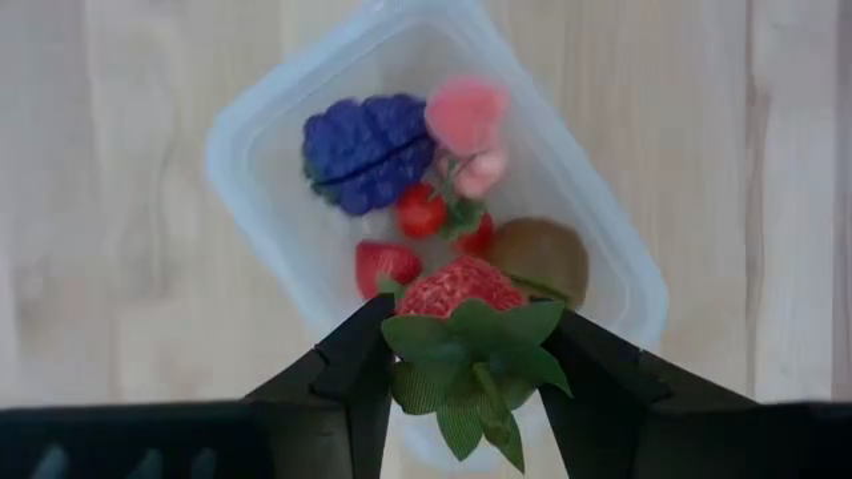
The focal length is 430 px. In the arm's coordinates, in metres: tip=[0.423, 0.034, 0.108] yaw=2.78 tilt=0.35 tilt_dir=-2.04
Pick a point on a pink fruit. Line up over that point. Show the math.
Pink fruit: pixel (465, 113)
Where the gripper would land: (469, 318)
Gap right in the picture: about 0.006 m
Gap up in the picture: about 0.070 m
Picture right, in the arm's axes = (cos(yaw), sin(yaw)) = (cos(2.78), sin(2.78)) = (-0.935, 0.354)
Picture up, in the arm's axes = (-sin(yaw), cos(yaw)) = (-0.354, -0.935)
Move = gap right * picture right + gap up * picture up = 0.006 * (-0.935, 0.354) + 0.070 * (-0.354, -0.935) = (-0.030, -0.063) m
New position = tip + move = (0.423, 0.034) + (-0.030, -0.063) = (0.393, -0.029) m
Length of the move = sqrt((-0.030)^2 + (-0.063)^2) = 0.070 m
Lined up before the move (within 0.02 m)? 0.070 >= 0.02, so no
